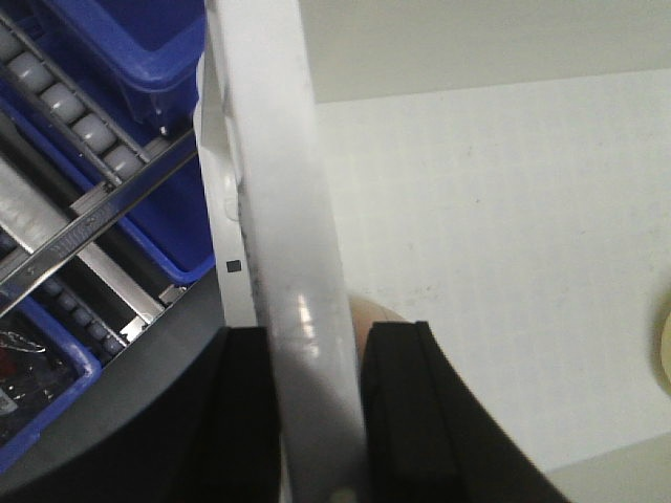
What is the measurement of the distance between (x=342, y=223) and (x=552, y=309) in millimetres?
158

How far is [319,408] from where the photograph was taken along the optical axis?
0.087m

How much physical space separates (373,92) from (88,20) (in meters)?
0.174

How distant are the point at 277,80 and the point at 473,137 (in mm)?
282

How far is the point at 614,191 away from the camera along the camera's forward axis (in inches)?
14.76

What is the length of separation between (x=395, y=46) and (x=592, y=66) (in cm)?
18.7

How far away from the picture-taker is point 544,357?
0.351 metres

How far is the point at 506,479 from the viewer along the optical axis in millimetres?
67

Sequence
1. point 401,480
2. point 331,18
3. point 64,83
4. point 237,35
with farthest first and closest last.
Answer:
point 64,83
point 331,18
point 237,35
point 401,480

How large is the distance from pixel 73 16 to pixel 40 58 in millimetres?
180

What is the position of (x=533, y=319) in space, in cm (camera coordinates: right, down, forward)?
(14.3, 6.1, 35.2)

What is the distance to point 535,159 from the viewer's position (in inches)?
14.16

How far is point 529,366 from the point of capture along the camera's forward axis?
1.141 ft

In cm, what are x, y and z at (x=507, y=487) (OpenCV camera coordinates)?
(2.3, 3.2, 6.5)

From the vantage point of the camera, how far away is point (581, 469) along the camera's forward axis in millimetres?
348

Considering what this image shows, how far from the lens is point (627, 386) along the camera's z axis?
14.36 inches

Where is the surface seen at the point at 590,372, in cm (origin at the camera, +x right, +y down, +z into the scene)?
(18.5, 9.9, 35.8)

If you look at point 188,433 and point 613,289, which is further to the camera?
point 613,289

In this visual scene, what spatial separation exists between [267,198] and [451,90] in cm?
28.5

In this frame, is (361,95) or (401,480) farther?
(361,95)

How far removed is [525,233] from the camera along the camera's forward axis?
1.167ft

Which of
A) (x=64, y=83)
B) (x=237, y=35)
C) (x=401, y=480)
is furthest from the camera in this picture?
(x=64, y=83)
